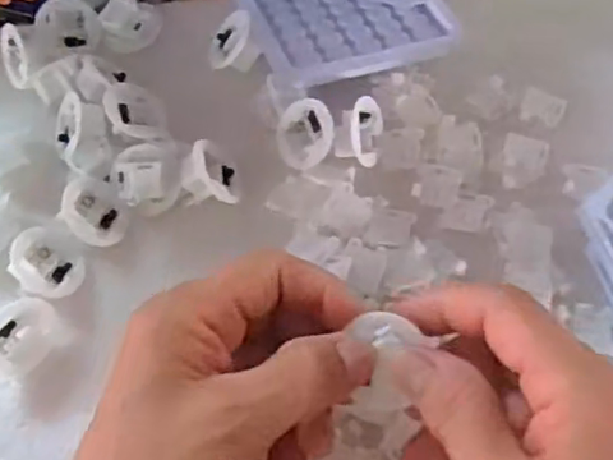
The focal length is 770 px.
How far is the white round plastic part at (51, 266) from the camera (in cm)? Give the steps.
Opposite edges: (7, 267), (85, 267)
Real span ~ 3.4 cm
Apparent span = 85 - 7 = 78 px
Depth = focal length * real span / apparent span = 770 * 3.4 / 78 = 33.6 cm
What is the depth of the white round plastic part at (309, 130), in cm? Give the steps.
Opposite edges: (305, 97), (305, 171)
Real span ~ 3.5 cm
Apparent span = 171 - 97 = 74 px
Depth = focal length * real span / apparent span = 770 * 3.5 / 74 = 36.4 cm
